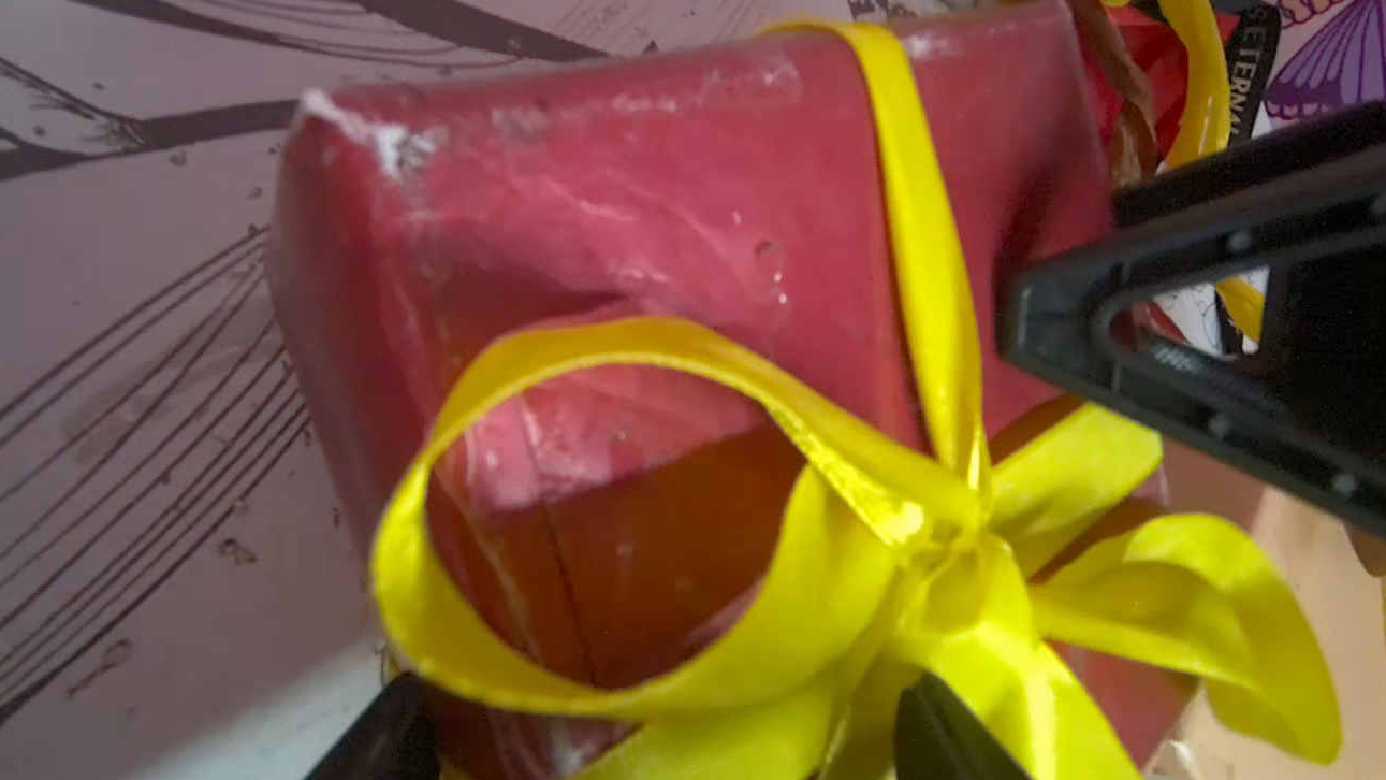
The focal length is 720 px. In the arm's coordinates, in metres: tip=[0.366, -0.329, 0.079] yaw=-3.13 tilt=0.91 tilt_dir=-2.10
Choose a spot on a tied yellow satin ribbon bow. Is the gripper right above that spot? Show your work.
Tied yellow satin ribbon bow: pixel (899, 589)
Going straight down, the gripper lands at: (675, 713)
Error right in the image ≈ 0.018 m
Error up in the image ≈ 0.015 m
Image right, in the arm's axes = (cos(yaw), sin(yaw)) = (cos(-3.13), sin(-3.13)) = (-1.000, -0.012)
Image up, in the arm's axes = (-sin(yaw), cos(yaw)) = (0.012, -1.000)
Move = error right · image right + error up · image up = 0.018 · (-1.000, -0.012) + 0.015 · (0.012, -1.000) = (-0.018, -0.015) m
Target = tip + move = (0.366, -0.329) + (-0.018, -0.015) = (0.348, -0.344) m
Length of the move = √((-0.018)² + (-0.015)²) = 0.023 m
Lined up (within 0.02 m)? 0.023 ≥ 0.02, so no
